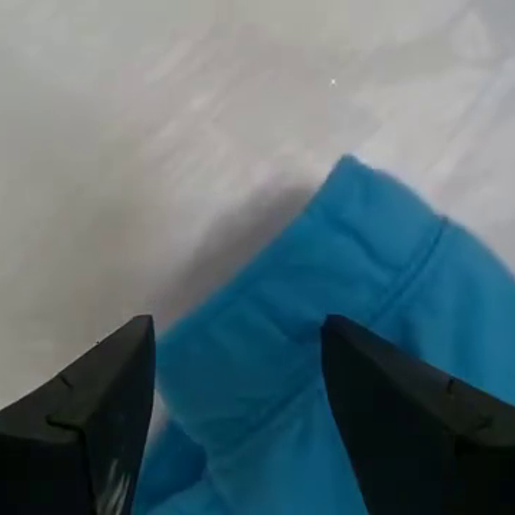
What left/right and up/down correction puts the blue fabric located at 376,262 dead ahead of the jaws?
4.1 cm to the right, 1.0 cm up
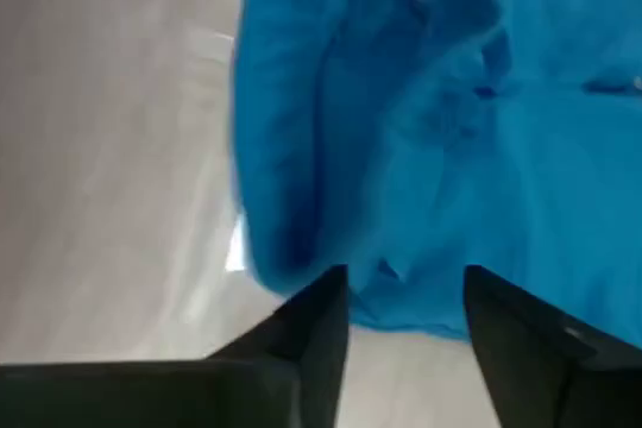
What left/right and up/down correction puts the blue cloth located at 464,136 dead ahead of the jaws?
4.4 cm to the right, 2.4 cm up
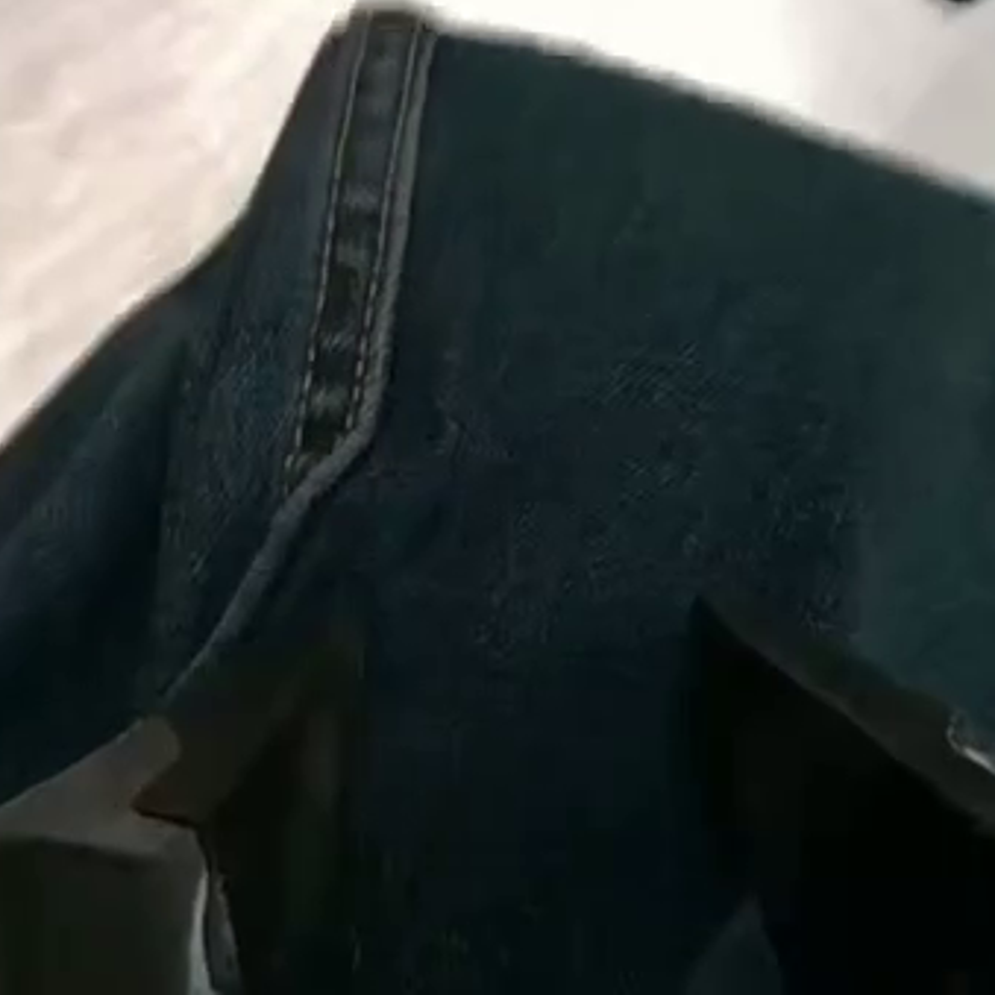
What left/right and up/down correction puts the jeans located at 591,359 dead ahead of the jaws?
1.2 cm to the right, 2.4 cm up
